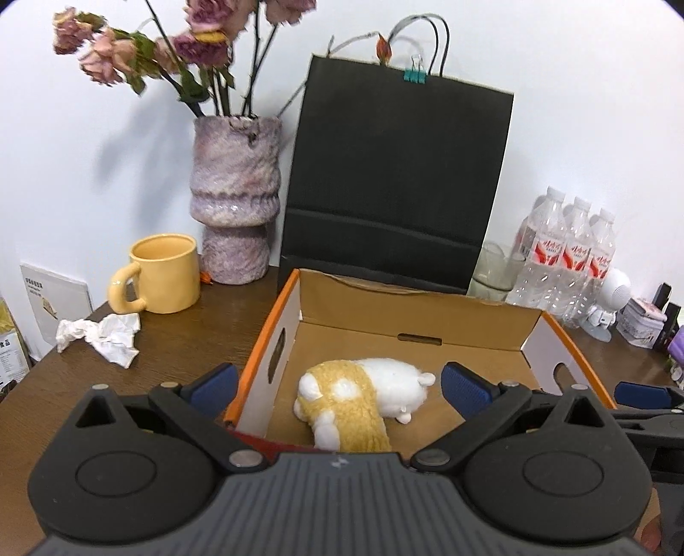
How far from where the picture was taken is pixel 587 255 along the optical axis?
42.2cm

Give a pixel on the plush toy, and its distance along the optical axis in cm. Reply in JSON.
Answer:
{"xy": [359, 402], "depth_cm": 22.5}

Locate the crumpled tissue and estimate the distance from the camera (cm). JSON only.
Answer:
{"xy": [101, 337], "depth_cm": 28.3}

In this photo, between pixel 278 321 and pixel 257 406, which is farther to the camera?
pixel 278 321

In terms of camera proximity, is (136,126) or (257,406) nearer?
(257,406)

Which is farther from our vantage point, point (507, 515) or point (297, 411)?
point (297, 411)

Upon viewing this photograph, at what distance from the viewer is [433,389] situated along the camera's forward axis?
32.2cm

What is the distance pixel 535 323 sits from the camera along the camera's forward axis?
0.376 metres

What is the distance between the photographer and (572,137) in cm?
38.8

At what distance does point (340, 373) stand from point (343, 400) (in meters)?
0.024

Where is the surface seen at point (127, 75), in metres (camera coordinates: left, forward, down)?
(0.246, 0.245, -0.243)

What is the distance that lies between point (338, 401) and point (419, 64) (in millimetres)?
462

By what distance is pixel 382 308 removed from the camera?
38.2cm

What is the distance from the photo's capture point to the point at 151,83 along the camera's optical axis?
1.409 feet

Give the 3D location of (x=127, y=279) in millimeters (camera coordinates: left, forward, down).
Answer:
(251, 315, -8)

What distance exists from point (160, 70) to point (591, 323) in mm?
817

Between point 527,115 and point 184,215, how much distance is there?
0.625 m

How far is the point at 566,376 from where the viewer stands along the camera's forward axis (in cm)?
29.1

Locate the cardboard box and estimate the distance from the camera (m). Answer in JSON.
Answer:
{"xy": [428, 312], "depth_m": 0.379}

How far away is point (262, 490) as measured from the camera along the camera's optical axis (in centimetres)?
4.9
